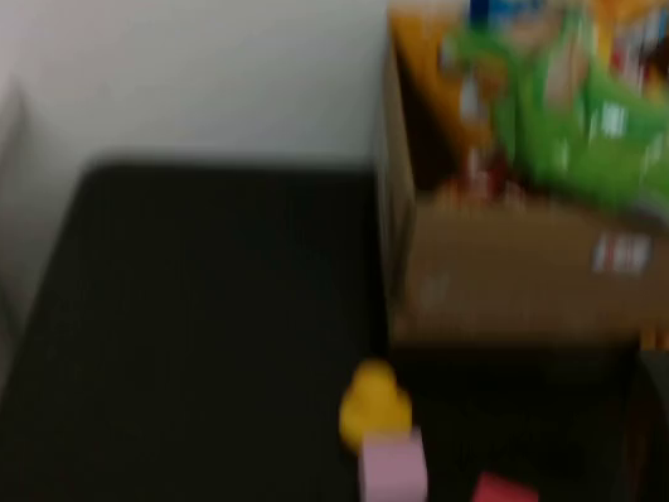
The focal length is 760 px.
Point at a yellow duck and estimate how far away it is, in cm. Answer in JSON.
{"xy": [376, 408], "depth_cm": 48.1}
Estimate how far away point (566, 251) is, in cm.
49.0
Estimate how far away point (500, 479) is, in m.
0.481
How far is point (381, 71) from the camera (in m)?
0.644
